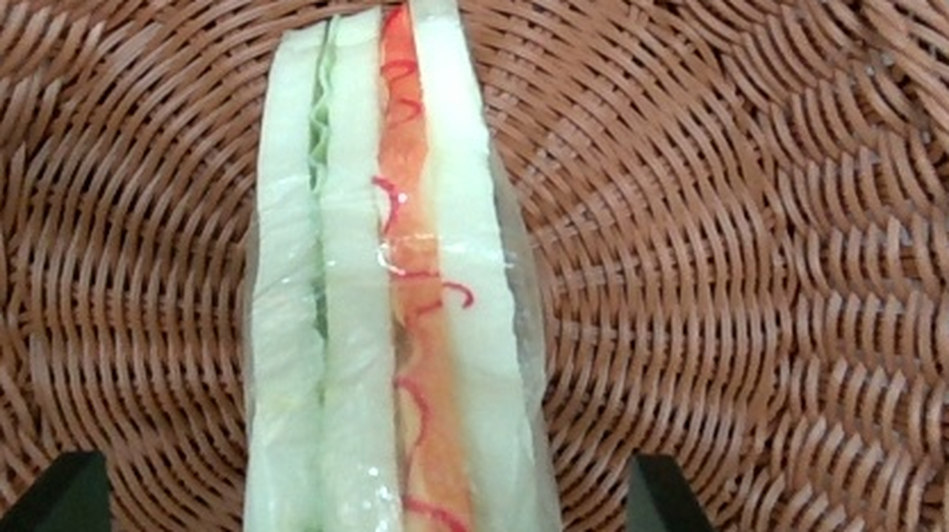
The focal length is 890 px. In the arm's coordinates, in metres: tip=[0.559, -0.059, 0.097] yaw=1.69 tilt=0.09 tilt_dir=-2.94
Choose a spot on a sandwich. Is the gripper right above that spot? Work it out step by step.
Sandwich: at (388, 358)
Going straight down, the gripper lands at: (375, 469)
Offset right in the picture ~ 0.003 m
Offset up in the picture ~ 0.023 m
Picture right, in the arm's axes = (cos(yaw), sin(yaw)) = (cos(1.69), sin(1.69)) = (-0.119, 0.993)
Picture up, in the arm's axes = (-sin(yaw), cos(yaw)) = (-0.993, -0.119)
Move = offset right * picture right + offset up * picture up = 0.003 * (-0.119, 0.993) + 0.023 * (-0.993, -0.119) = (-0.023, 0.000) m
New position = tip + move = (0.559, -0.059) + (-0.023, 0.000) = (0.536, -0.059) m
Distance to move = sqrt((-0.023)**2 + 0.000**2) = 0.023 m
Lined up (within 0.02 m)? 0.023 >= 0.02, so no
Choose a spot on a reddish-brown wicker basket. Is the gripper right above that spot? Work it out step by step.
Reddish-brown wicker basket: at (779, 173)
Going straight down, the gripper lands at: (375, 469)
Offset right in the picture ~ 0.105 m
Offset up in the picture ~ 0.048 m
Picture right, in the arm's axes = (cos(yaw), sin(yaw)) = (cos(1.69), sin(1.69)) = (-0.119, 0.993)
Picture up, in the arm's axes = (-sin(yaw), cos(yaw)) = (-0.993, -0.119)
Move = offset right * picture right + offset up * picture up = 0.105 * (-0.119, 0.993) + 0.048 * (-0.993, -0.119) = (-0.060, 0.099) m
New position = tip + move = (0.559, -0.059) + (-0.060, 0.099) = (0.499, 0.040) m
Distance to move = sqrt((-0.060)**2 + 0.099**2) = 0.116 m
Lined up (within 0.02 m)? 0.116 >= 0.02, so no
